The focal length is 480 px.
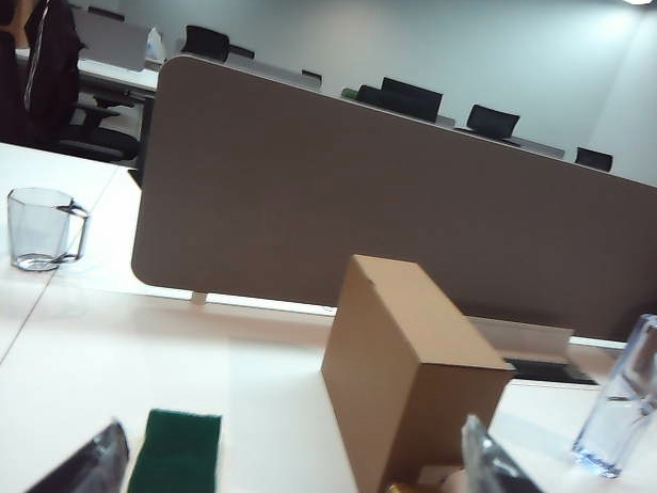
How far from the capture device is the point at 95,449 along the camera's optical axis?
9.9 cm

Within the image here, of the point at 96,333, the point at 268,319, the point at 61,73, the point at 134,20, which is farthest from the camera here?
the point at 134,20

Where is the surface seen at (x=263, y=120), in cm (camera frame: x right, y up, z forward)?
(-8.7, 17.1, 65.8)

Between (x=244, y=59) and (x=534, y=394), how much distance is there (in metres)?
3.63

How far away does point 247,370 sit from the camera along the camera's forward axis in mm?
620

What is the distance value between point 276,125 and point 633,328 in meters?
0.85

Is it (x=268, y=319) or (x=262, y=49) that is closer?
(x=268, y=319)

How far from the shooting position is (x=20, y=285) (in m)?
0.67

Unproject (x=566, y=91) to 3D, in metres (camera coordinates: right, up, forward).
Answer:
(2.307, 1.503, 4.651)

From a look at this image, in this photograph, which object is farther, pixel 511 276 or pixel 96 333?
pixel 511 276

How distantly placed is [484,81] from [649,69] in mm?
1428

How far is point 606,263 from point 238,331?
2.266ft

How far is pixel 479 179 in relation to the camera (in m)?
0.77

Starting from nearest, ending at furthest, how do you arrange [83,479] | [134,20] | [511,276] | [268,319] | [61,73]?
[83,479], [268,319], [511,276], [61,73], [134,20]

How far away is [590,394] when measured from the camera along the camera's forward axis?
809mm

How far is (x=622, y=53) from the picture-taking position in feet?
14.88

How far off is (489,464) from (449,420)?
0.35 metres

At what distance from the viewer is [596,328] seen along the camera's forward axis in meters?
0.97

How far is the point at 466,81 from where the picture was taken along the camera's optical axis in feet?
15.19

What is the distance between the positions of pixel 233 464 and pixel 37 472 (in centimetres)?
16.4

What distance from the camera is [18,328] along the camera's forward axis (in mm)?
580

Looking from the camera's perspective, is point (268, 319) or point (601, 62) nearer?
point (268, 319)

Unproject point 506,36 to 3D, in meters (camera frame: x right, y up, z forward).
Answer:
(1.658, 1.957, 4.500)
